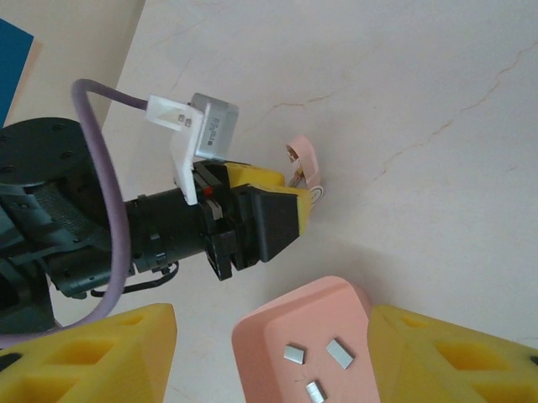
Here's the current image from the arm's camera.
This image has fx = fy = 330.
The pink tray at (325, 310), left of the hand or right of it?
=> Right.
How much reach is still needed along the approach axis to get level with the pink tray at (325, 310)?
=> 15.3 cm.
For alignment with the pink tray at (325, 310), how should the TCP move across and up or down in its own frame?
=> 5.0 cm right, 14.8 cm down.
